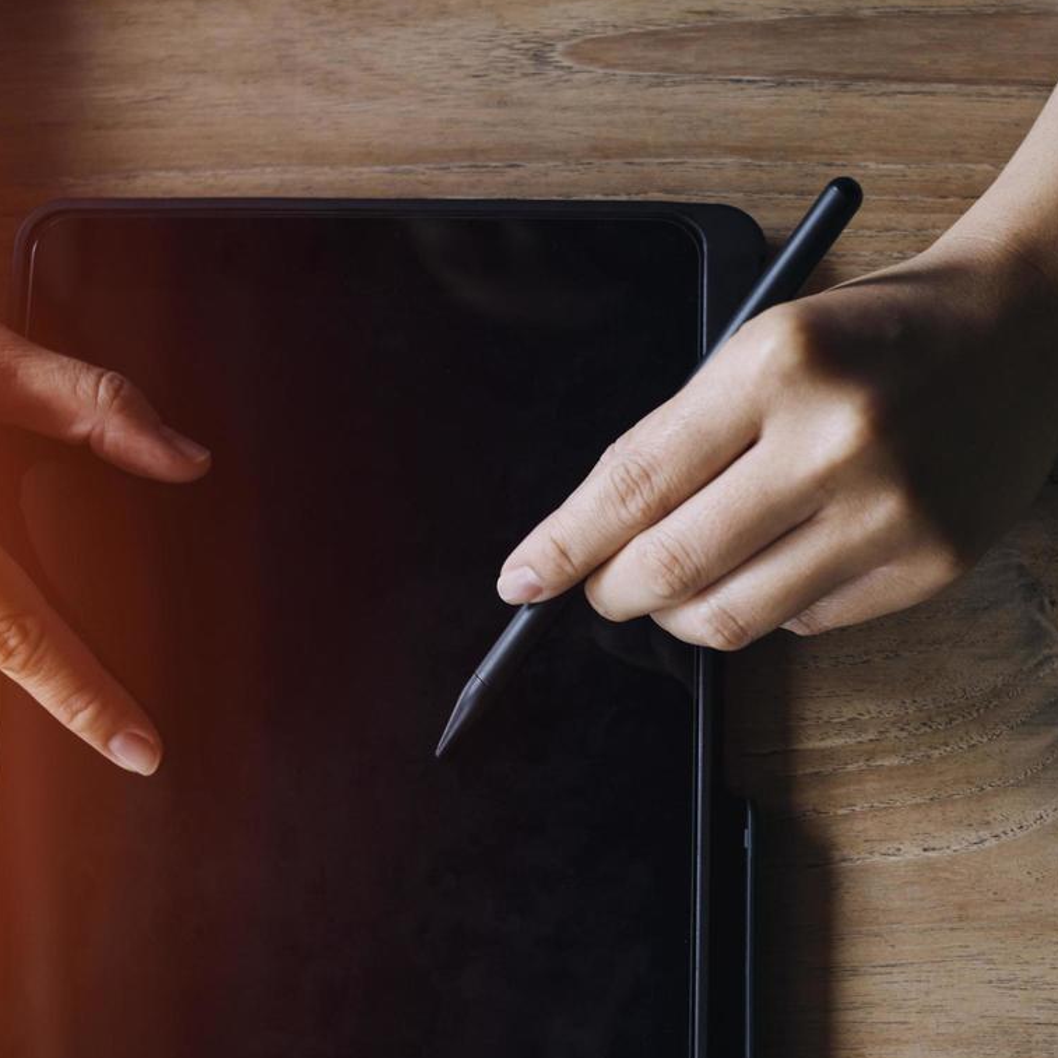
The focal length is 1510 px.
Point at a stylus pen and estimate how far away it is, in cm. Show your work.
Pixel: (756, 302)
Edges: (436, 754), (851, 179)
Span in the image = sqrt((851 - 436)^2 + (754 - 179)^2) = 709 px
Physical span ≈ 16.5 cm
Distance from the camera = focal length * physical span / span in the image = 1510 * 16.5 / 709 = 35.1 cm
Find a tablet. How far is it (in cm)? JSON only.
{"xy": [302, 761], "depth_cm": 36.7}
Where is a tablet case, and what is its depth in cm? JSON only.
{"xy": [712, 849], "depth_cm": 36.3}
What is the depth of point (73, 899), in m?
0.366
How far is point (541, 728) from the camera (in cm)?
36.7
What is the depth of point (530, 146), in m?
0.401
